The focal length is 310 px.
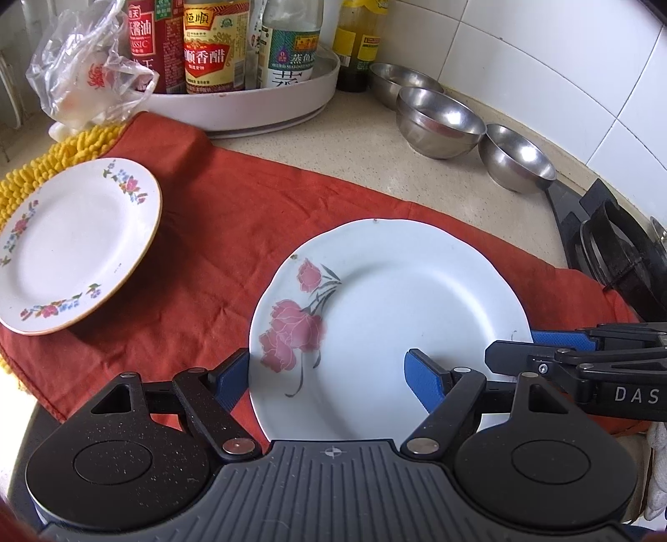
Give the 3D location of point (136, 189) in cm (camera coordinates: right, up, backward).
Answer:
(-15.8, 7.5, -20.8)

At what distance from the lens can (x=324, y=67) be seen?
327 mm

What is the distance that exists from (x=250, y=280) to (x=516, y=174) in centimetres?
31.0

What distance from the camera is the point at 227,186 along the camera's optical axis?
25.4 cm

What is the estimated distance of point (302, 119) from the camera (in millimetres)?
330

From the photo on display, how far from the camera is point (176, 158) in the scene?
24.2 centimetres

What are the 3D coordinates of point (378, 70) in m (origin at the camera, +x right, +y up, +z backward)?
(0.068, 0.317, -0.385)

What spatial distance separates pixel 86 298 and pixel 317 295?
0.486 feet

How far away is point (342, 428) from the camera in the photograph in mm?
138

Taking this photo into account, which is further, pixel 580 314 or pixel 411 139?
pixel 411 139

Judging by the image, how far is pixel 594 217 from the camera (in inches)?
12.21

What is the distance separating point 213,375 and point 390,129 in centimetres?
37.0

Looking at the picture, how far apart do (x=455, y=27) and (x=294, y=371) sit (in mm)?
523

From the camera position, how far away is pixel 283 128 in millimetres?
319

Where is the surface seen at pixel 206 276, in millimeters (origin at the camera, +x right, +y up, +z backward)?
(-86, 4, -202)

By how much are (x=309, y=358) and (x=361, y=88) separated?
43.1 cm

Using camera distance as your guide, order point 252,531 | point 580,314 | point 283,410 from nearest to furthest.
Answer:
point 252,531 < point 283,410 < point 580,314

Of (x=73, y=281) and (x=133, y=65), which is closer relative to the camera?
(x=73, y=281)

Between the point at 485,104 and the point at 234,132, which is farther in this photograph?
the point at 485,104

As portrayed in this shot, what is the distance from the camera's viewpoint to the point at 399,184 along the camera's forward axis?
30.1 centimetres

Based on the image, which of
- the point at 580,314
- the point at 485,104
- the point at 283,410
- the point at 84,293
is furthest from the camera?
the point at 485,104

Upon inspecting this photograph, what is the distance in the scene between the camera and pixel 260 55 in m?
0.25

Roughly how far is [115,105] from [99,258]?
177 mm
